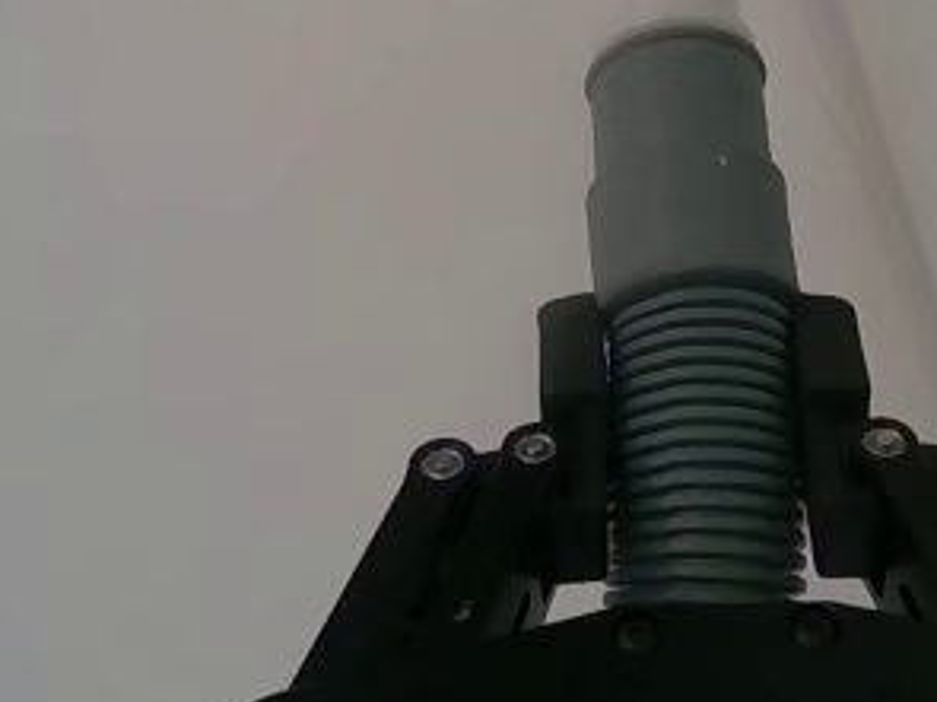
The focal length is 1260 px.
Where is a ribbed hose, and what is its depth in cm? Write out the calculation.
Pixel: (697, 351)
Edges: (614, 443), (789, 443)
Span in the image = 789 - 614 = 175 px
Actual span ≈ 2.1 cm
Distance = focal length · actual span / span in the image = 1260 · 2.1 / 175 = 15.1 cm
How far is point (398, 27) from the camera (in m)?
0.473
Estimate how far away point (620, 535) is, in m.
0.147
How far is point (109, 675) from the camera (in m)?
0.404
